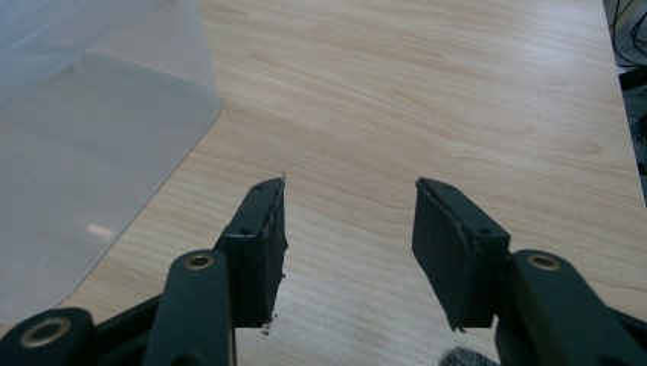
(1) What is the range offset of the spot at (251, 38) behind the spot at (545, 115)?
[A] 1.3 centimeters [B] 4.6 centimeters [C] 2.5 centimeters
Solution: [B]
(2) How far off is the spot at (32, 205) from whoever took this picture?
[A] 8.5 centimeters [B] 12.9 centimeters
Solution: [B]
(3) What's the camera depth reading for the spot at (339, 270)?
[A] 25.1 centimeters [B] 16.6 centimeters [C] 37.9 centimeters
Solution: [B]
(4) Now determine: the spot at (54, 295) or the spot at (449, 205), which is farther from the camera?
[A] the spot at (449, 205) [B] the spot at (54, 295)
Solution: [B]
(5) Guess how far the spot at (212, 194) is from the lens.
[A] 4.7 centimeters [B] 38.3 centimeters [C] 9.4 centimeters [D] 19.0 centimeters
Solution: [D]
(6) Compute the norm of the vector from the spot at (212, 194) to the spot at (449, 205).
[A] 14.3 centimeters [B] 22.4 centimeters
Solution: [A]
(7) How much distance lies between the spot at (339, 270) and the spot at (545, 115), point to point?
[A] 10.5 centimeters [B] 18.8 centimeters
Solution: [B]
(8) If I drew a straight line from the spot at (54, 295) to the spot at (32, 205), how long would it be?
[A] 2.8 centimeters [B] 5.2 centimeters
Solution: [B]
